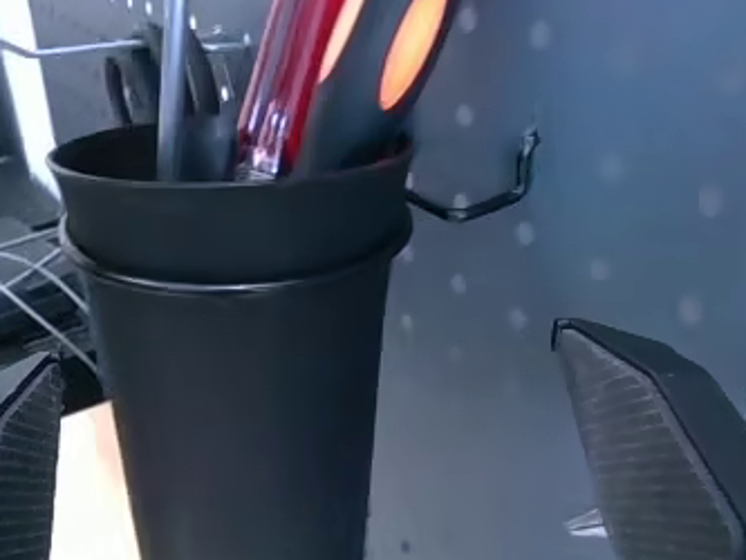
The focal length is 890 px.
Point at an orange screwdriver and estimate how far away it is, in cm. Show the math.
Location: (397, 14)
Endpoints: (336, 21), (432, 64)
Span in pixels = sqrt((432 - 336)^2 + (64 - 21)^2) = 105 px
Actual span ≈ 2.5 cm
Depth = focal length * actual span / span in pixels = 890 * 2.5 / 105 = 21.2 cm
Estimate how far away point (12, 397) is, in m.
0.111
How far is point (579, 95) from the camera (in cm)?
20.3
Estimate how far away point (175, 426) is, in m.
0.223
